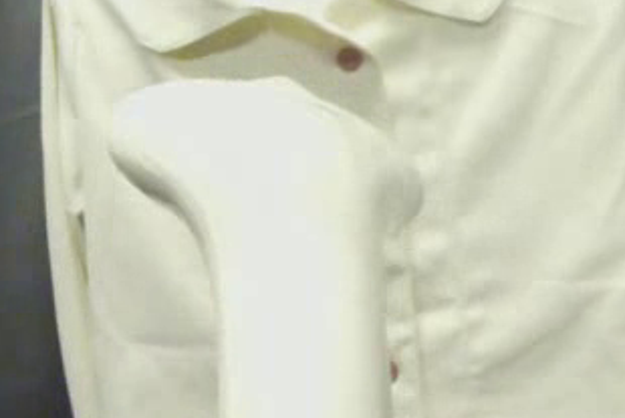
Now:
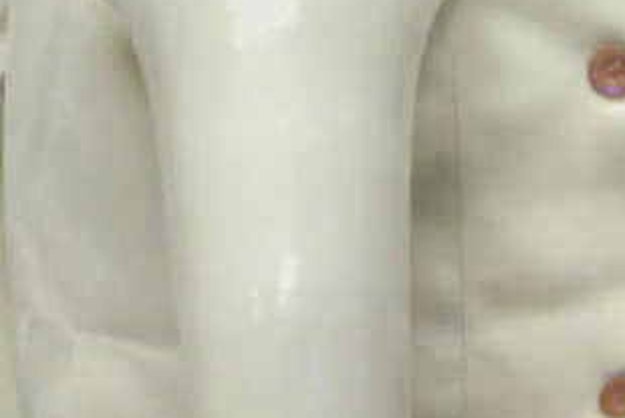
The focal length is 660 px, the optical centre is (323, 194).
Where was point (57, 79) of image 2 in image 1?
[113, 222]
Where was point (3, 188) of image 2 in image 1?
[86, 271]
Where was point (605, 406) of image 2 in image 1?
[377, 376]
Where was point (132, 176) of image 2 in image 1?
[152, 268]
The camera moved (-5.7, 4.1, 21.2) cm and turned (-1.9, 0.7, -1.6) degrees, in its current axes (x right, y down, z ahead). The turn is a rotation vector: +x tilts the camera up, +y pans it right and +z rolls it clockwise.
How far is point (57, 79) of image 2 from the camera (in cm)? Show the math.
Same point in image 1: (113, 222)
Lens distortion: too large to triangulate
Depth: about 17.9 cm
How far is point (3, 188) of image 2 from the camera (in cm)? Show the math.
Same point in image 1: (86, 271)
Lens distortion: too large to triangulate
Depth: about 19.8 cm
